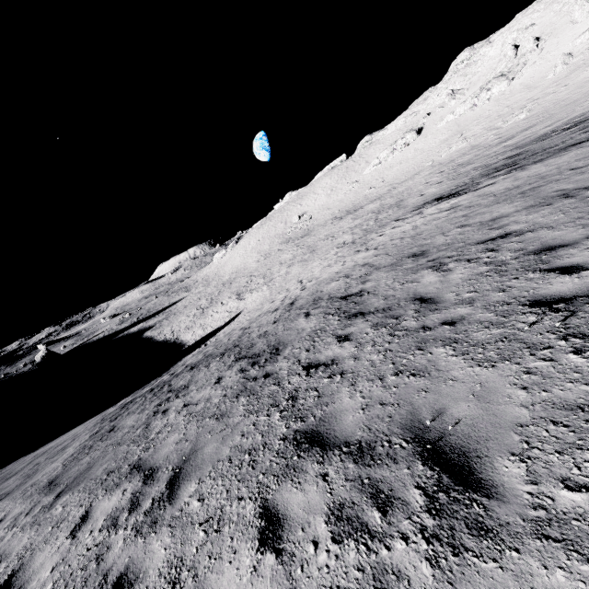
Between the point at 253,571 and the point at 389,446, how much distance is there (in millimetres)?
1809

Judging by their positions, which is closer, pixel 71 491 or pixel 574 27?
pixel 71 491

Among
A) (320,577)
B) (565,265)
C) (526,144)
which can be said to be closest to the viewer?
(320,577)

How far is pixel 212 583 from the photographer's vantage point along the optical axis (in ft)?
9.51

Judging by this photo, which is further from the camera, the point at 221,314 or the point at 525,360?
the point at 221,314

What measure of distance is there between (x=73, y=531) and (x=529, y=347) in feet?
24.7

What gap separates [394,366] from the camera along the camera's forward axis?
473 cm

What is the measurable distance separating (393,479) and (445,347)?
2336 millimetres

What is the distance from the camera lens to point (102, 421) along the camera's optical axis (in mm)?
13750

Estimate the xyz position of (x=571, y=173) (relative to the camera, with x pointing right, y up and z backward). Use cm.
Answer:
(919, 402, -978)

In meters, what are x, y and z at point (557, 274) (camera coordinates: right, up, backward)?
(4.36, 0.33, -4.88)

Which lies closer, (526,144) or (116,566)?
(116,566)

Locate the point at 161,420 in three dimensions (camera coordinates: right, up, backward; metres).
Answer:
(-3.71, -3.50, -8.21)

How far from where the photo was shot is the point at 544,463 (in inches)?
96.2

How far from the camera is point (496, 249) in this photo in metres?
7.01

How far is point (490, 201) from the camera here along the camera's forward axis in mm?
12188

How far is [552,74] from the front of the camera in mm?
36000

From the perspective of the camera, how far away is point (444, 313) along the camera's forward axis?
219 inches

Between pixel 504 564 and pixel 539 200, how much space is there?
10148 mm

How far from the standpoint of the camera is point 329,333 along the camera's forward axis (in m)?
7.49

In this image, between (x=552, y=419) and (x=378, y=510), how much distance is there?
183cm

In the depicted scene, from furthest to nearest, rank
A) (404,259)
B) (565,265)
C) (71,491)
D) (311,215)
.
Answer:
(311,215) > (404,259) > (71,491) > (565,265)

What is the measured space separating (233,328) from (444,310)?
2583cm
